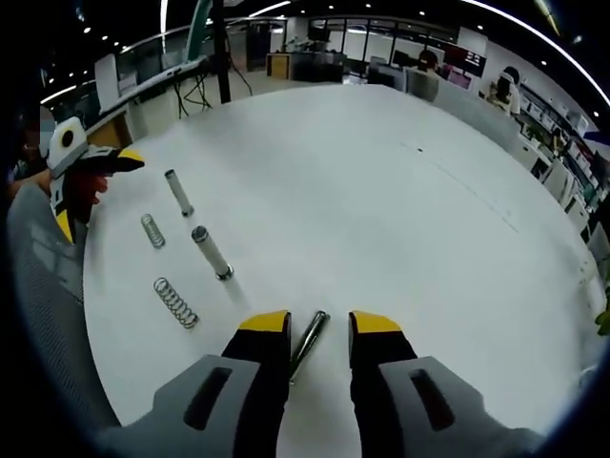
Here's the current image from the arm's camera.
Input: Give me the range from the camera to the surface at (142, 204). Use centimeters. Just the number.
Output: 20.7
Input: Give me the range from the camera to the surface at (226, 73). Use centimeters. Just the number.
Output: 48.9
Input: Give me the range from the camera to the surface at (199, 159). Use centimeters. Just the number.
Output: 27.4
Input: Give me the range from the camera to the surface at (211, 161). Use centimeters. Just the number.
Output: 26.9
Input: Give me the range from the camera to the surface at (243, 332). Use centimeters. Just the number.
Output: 8.4
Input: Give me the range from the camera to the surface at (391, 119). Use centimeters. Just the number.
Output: 43.0
